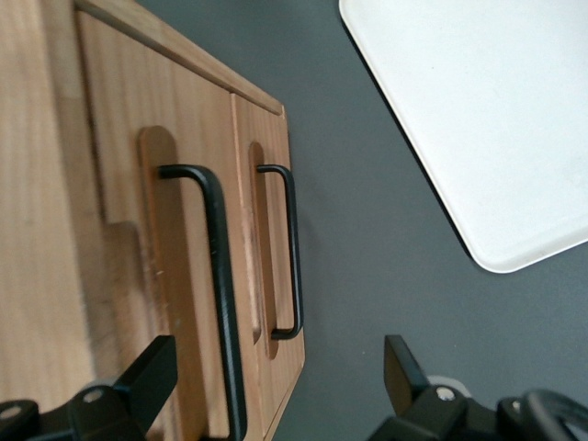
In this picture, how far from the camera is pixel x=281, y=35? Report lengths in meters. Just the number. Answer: 0.436
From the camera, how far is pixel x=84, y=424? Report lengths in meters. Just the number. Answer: 0.087
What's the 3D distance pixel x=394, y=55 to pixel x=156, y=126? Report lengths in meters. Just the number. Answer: 0.318
